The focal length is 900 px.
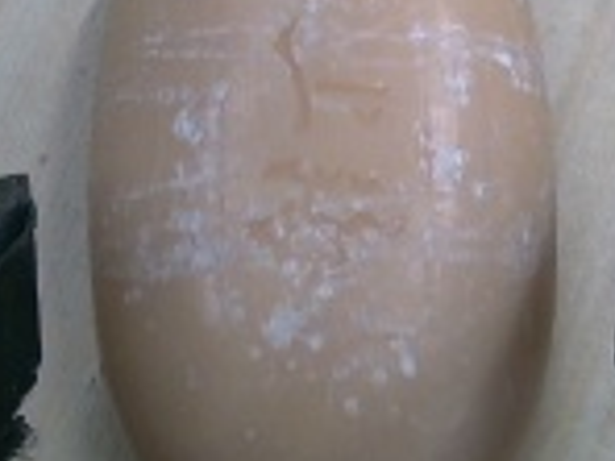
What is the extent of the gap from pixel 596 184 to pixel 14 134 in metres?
0.085

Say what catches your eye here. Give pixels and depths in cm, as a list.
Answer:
- soap (322, 180): 10.3 cm

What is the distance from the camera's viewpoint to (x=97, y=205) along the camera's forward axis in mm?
108

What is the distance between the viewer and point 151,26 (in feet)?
0.356

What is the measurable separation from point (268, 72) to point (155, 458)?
0.154 feet

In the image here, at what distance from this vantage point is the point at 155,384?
4.05 inches

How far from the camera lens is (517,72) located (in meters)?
0.110

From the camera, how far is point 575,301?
0.130 metres

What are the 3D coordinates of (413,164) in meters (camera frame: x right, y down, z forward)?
(0.012, -0.008, 0.104)

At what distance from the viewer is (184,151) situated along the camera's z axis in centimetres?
10.4

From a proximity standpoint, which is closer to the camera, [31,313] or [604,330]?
[31,313]

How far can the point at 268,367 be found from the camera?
0.329 feet

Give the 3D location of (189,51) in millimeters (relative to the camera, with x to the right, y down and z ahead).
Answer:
(-14, -21, 106)

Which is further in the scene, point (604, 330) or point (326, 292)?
point (604, 330)

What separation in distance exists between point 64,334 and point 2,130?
31mm

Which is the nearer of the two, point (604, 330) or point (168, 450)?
point (168, 450)

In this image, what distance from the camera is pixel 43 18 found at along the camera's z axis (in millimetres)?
132

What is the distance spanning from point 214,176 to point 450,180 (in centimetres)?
2.7
